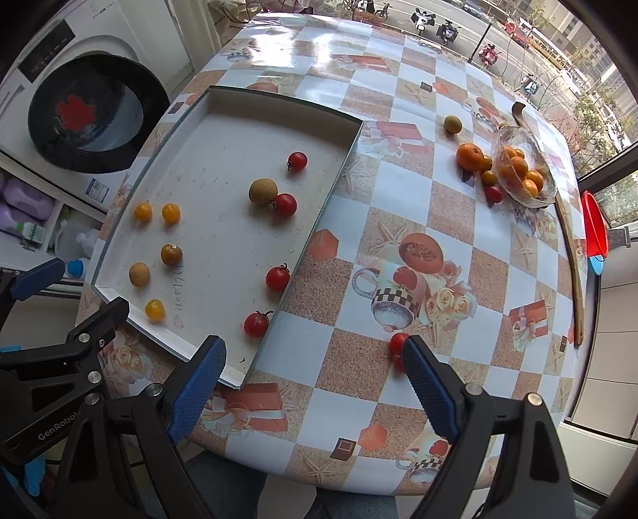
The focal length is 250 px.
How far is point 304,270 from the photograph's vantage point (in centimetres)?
23.2

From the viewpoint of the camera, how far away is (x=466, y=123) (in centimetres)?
26.7

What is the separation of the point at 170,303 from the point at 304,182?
0.187 metres

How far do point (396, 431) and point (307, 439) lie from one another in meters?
0.093

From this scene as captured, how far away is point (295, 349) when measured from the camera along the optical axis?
8.69 inches

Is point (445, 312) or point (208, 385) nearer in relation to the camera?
point (208, 385)

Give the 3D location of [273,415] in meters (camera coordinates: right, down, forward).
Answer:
(-0.038, 0.138, 0.207)

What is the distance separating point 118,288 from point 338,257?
0.841ft

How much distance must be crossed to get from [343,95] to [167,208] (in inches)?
10.35

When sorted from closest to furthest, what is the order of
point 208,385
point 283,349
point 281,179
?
point 208,385
point 283,349
point 281,179

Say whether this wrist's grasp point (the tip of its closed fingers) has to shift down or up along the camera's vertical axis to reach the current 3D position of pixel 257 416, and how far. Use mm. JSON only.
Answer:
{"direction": "down", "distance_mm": 104}

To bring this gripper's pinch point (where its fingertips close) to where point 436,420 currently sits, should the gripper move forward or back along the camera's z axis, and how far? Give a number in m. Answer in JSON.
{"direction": "back", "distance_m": 0.059}

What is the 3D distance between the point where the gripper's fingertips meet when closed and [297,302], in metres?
0.100

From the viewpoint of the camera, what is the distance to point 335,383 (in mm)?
216

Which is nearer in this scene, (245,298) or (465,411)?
(465,411)

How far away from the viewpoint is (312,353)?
22.0 cm

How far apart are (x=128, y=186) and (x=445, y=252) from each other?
1.311 ft

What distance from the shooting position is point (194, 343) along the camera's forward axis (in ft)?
0.706

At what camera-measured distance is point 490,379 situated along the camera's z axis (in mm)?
215

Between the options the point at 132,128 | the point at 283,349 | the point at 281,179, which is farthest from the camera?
the point at 132,128

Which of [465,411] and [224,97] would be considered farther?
[224,97]

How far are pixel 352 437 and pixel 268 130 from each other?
348mm

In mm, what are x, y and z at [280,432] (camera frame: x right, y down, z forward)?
(-31, 156, 202)

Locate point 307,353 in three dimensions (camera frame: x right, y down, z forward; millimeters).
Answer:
(-5, 76, 220)

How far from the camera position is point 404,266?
0.234m

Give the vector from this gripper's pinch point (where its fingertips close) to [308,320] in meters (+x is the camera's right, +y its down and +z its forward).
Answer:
(-0.006, 0.008, 0.096)

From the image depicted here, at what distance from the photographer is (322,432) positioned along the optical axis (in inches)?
8.02
